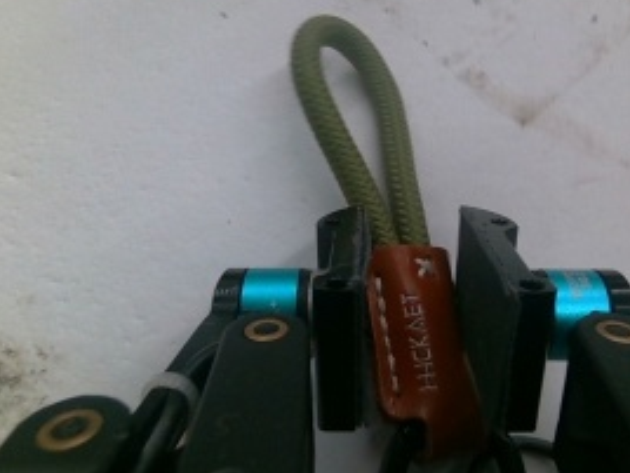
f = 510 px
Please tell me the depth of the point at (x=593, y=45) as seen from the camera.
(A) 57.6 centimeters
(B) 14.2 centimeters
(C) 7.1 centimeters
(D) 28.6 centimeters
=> B
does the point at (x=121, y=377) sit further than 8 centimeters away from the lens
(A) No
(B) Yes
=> B
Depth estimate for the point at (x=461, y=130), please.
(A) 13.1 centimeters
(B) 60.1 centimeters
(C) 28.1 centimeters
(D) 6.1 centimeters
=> A
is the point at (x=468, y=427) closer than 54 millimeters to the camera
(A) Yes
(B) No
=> B
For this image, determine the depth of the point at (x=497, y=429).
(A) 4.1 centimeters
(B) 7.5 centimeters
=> B
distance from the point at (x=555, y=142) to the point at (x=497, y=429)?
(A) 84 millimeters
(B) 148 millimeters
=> A
